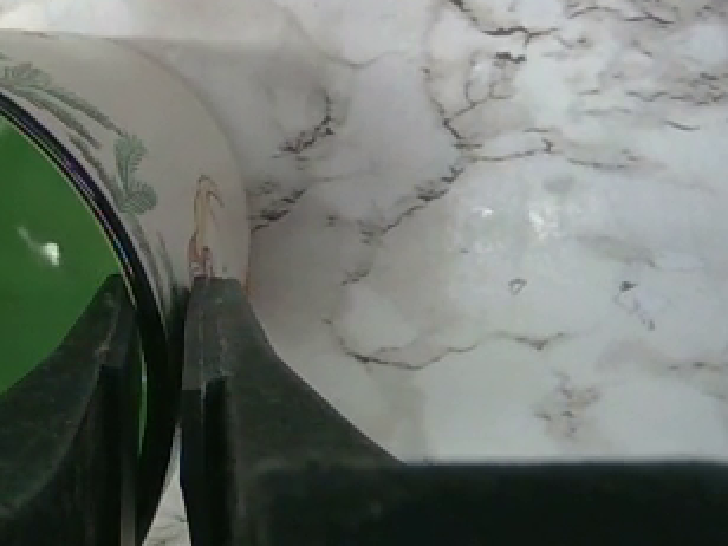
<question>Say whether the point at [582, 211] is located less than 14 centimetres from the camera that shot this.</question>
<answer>no</answer>
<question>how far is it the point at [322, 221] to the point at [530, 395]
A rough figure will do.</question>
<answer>7 centimetres</answer>
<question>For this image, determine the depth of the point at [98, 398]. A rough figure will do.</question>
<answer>9 centimetres</answer>
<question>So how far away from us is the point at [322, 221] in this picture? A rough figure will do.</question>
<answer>25 centimetres</answer>
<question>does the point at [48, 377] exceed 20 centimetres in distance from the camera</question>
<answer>no</answer>
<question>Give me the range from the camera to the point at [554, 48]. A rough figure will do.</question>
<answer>24 centimetres</answer>
